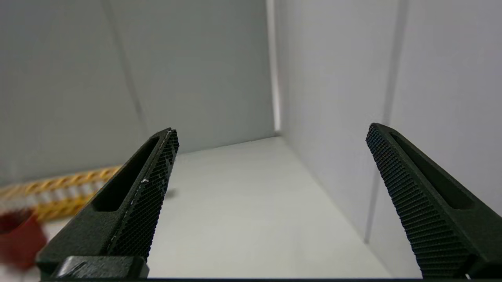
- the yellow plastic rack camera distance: 61.3 centimeters.
